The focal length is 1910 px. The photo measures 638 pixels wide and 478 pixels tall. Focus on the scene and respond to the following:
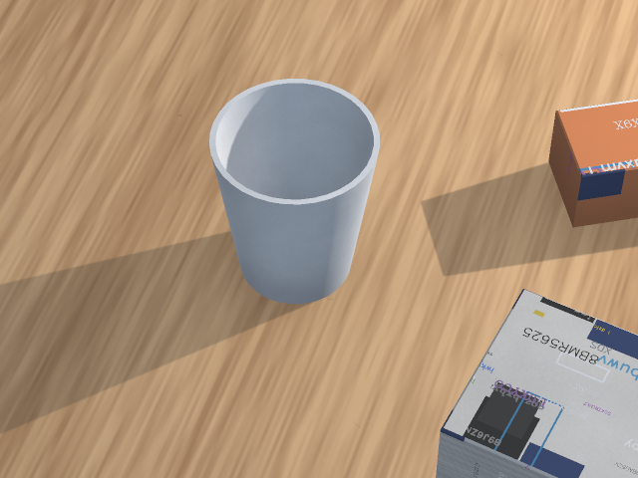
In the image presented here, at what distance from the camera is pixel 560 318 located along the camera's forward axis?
2.267 feet

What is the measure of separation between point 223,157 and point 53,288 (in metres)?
0.115

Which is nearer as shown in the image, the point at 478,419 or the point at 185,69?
the point at 478,419

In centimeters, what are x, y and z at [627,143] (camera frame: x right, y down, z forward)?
(15.6, -4.8, 96.7)

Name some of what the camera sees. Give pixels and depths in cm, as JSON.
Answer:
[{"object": "cup", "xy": [294, 161], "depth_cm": 95.7}]

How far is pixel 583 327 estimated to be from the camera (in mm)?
688

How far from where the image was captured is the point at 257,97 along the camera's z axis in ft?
3.029

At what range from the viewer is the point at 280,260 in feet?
3.011

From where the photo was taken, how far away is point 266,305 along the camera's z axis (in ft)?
3.121

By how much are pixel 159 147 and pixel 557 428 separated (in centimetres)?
41.2

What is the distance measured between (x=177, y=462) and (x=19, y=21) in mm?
313

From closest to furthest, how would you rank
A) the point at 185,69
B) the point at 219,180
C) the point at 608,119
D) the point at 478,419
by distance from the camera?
the point at 478,419 < the point at 219,180 < the point at 608,119 < the point at 185,69

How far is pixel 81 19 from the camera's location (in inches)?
42.55

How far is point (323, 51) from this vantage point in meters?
1.065

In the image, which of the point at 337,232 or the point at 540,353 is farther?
the point at 337,232

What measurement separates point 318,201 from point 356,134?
0.062m

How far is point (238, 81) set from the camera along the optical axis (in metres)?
1.050

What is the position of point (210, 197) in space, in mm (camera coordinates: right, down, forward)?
(-56, -22, 996)
